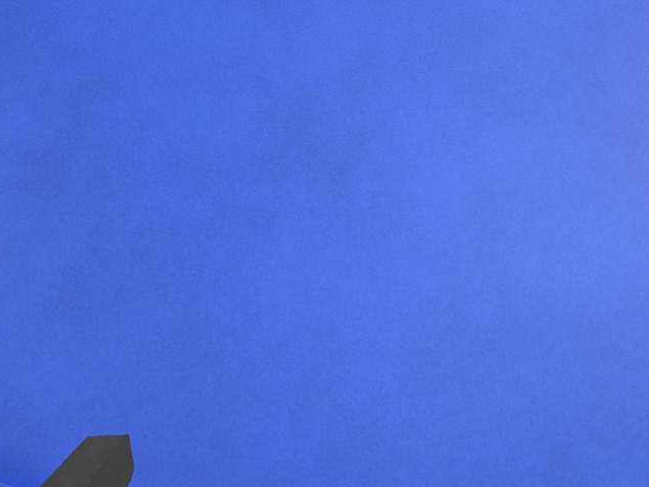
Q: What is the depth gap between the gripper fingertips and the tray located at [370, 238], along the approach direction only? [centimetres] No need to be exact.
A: 7 centimetres
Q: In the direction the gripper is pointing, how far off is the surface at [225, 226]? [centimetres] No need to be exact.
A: 7 centimetres
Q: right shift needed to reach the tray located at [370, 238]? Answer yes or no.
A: no
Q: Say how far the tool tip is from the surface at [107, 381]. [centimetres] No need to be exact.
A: 9 centimetres
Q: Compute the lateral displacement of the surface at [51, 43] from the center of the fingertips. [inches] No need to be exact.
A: left: 4 inches
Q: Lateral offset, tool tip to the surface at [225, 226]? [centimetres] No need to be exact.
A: left: 5 centimetres
